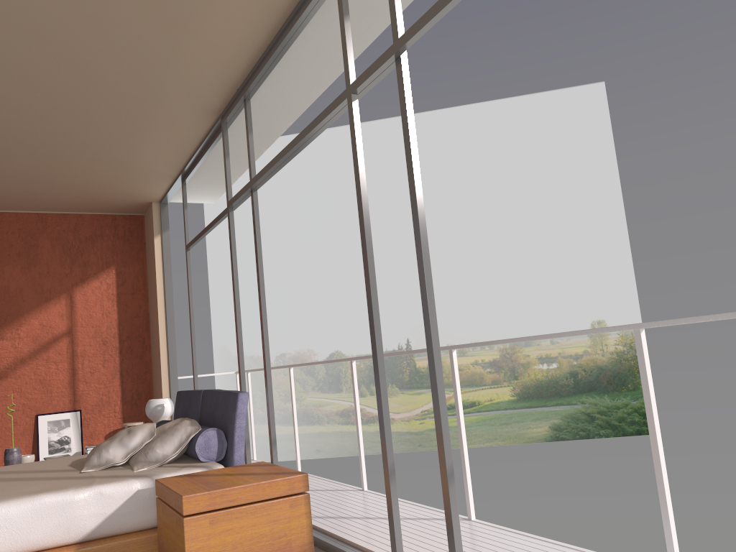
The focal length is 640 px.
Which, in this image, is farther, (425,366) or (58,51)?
(425,366)

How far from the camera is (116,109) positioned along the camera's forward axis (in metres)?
4.94

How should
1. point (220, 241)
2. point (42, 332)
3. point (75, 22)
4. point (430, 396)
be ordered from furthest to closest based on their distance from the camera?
point (220, 241) → point (430, 396) → point (42, 332) → point (75, 22)

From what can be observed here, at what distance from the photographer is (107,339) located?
7.60 metres

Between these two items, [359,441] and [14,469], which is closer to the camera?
[14,469]

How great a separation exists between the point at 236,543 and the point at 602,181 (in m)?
22.7

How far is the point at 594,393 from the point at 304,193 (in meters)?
13.1

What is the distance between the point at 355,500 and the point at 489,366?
752 inches

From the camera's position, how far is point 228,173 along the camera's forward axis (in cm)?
517

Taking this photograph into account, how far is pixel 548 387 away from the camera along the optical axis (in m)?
22.5

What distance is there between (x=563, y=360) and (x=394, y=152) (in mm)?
9970

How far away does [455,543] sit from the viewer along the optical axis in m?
2.58

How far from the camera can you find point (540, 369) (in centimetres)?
2267

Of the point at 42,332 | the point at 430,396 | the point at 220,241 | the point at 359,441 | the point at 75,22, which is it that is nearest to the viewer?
the point at 75,22

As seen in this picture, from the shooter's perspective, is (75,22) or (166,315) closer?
(75,22)

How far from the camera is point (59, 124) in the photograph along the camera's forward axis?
16.8 feet

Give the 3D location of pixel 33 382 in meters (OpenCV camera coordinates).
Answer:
(-3.76, 1.19, 7.16)

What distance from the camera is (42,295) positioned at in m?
7.35

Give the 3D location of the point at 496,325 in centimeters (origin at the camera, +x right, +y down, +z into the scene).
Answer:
(466, 179, 2316)

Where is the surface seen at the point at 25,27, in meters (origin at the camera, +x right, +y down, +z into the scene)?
(-2.00, -1.45, 3.72)

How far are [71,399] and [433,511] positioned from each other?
5.06 meters

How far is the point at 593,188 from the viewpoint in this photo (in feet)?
75.5

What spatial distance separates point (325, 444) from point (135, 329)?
56.2ft
